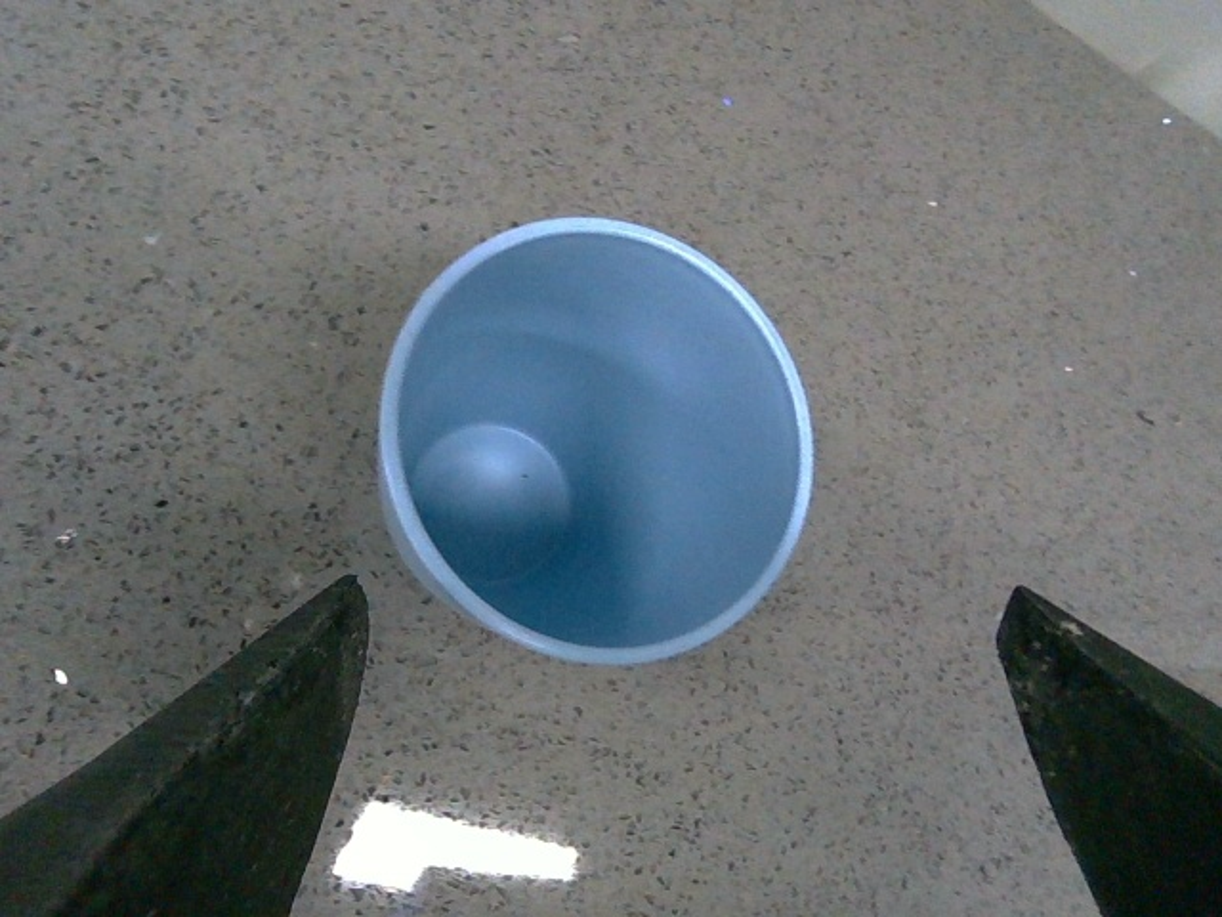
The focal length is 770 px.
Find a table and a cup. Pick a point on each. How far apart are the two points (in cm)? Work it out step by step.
Table: pixel (453, 845), depth ≈ 20.1 cm
Cup: pixel (602, 442), depth ≈ 20.7 cm
Offset in the image plane ≈ 11.4 cm
Depth offset = 20.7 - 20.1 = 0.6 cm
Distance = √(offset in the image plane² + depth offset²) = √(11.4² + 0.6²) = 11.4 cm
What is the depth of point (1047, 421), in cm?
31.6
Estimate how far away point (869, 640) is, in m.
0.262
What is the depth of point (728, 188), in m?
0.280
